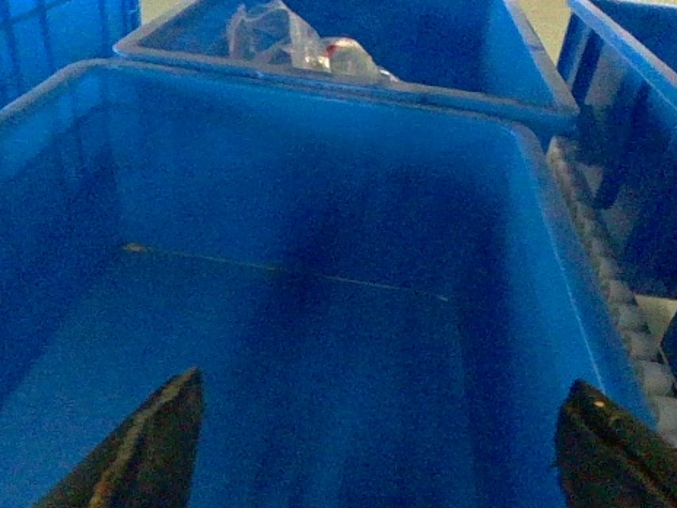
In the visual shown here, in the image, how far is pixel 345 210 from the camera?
459mm

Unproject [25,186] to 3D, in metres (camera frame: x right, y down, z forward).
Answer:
(-0.189, -0.041, 0.352)

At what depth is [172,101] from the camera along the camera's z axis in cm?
42.7

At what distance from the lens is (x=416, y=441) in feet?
1.235

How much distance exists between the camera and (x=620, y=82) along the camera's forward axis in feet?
1.976

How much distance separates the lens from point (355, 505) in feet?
1.111

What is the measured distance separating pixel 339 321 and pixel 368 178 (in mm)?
112

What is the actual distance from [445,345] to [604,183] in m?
0.295

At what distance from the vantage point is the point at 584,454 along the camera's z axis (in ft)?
0.296

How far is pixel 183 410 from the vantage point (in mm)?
93

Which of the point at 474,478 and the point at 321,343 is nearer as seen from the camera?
the point at 474,478

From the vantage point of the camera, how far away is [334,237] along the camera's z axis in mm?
473

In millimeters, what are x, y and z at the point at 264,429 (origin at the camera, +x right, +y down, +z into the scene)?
(-48, 114, 375)

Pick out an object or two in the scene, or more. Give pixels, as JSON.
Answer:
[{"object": "clear plastic bag", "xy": [282, 37]}]

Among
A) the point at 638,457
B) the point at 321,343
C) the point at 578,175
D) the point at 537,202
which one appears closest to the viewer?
the point at 638,457

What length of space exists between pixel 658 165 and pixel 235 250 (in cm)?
36.4

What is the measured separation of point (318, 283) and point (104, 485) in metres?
0.415

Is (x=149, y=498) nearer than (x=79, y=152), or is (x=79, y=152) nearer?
(x=149, y=498)
